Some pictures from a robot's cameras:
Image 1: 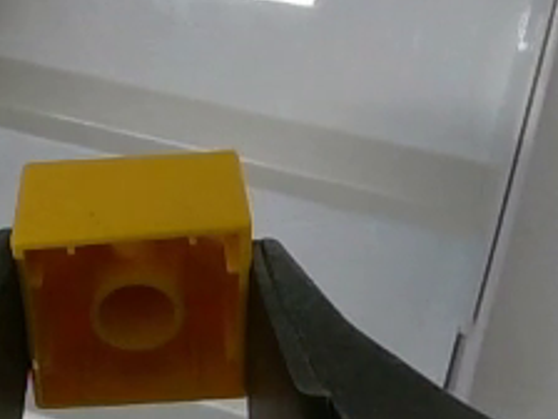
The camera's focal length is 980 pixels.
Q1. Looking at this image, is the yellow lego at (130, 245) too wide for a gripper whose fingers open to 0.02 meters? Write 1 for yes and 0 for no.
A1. 1

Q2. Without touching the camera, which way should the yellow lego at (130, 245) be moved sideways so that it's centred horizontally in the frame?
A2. right

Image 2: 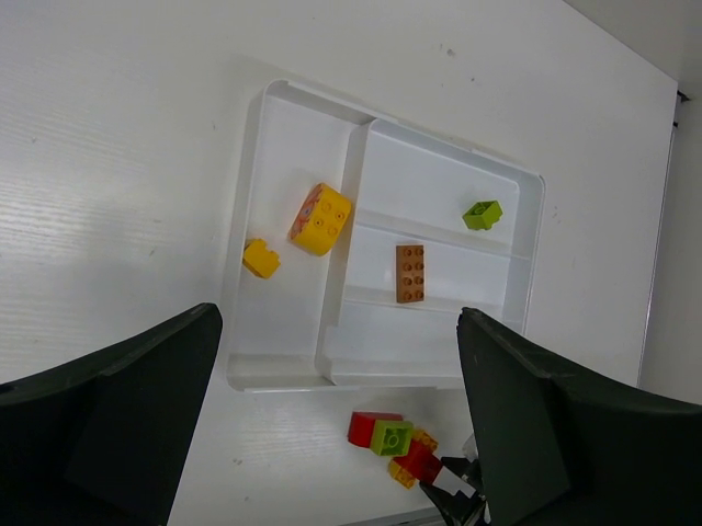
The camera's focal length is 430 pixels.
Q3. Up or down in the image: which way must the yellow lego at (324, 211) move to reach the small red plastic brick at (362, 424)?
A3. down

